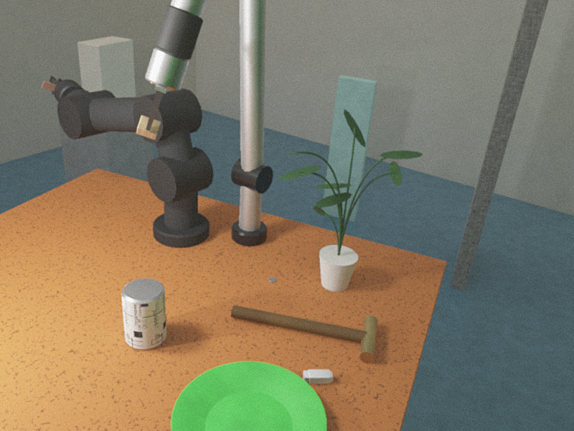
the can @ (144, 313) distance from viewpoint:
0.90 m
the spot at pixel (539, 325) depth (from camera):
2.61 m
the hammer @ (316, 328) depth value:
1.00 m
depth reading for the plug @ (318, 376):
0.89 m
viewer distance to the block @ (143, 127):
0.90 m
